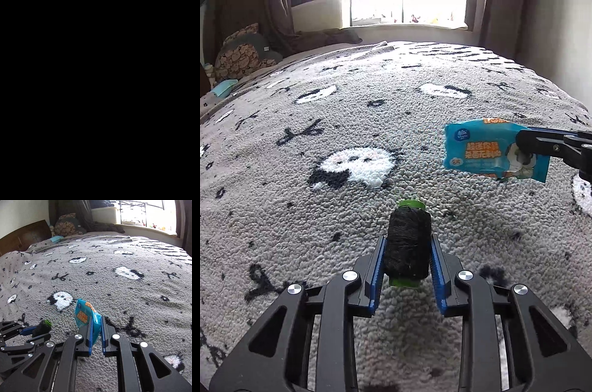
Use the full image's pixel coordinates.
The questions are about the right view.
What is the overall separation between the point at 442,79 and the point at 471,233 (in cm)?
34.2

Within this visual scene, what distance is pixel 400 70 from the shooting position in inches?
14.69

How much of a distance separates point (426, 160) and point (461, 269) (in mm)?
129

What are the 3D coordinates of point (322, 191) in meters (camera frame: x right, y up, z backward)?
(-0.074, 0.005, -0.176)

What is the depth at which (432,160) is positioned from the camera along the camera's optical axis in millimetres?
190

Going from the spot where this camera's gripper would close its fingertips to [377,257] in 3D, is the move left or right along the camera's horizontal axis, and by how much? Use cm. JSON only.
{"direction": "left", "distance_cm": 1.9}

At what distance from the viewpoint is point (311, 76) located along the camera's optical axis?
417 mm

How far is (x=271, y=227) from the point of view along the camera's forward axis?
0.155m

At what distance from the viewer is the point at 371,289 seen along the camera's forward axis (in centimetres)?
7.3

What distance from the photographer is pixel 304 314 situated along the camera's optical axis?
5.9cm

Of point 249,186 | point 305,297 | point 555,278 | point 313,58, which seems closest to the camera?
point 305,297

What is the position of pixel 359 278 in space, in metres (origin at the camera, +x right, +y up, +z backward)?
(-0.017, -0.037, -0.077)

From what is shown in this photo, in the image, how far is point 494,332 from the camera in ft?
0.138

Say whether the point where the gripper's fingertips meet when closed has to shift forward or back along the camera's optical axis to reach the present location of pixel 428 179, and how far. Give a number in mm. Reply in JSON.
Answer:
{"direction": "forward", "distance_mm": 48}

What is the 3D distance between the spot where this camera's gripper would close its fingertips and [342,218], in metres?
0.063

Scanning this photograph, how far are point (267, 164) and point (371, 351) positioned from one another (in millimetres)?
249

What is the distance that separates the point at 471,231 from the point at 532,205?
81 millimetres

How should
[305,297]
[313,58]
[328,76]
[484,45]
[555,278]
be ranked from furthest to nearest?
1. [484,45]
2. [313,58]
3. [328,76]
4. [555,278]
5. [305,297]

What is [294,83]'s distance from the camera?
1.283 feet

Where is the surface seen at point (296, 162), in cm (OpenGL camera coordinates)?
(-12.6, 4.2, -20.7)

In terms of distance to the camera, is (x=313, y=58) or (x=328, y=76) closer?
(x=328, y=76)

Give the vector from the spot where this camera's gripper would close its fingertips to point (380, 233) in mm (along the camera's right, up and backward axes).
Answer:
(-22, 3, -18)

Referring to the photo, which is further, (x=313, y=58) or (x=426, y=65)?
(x=313, y=58)

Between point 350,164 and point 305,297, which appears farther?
point 350,164

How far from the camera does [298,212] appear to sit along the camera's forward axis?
0.541 ft

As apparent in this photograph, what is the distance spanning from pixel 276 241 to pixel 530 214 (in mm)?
248

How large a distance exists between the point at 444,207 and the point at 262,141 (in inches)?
11.68
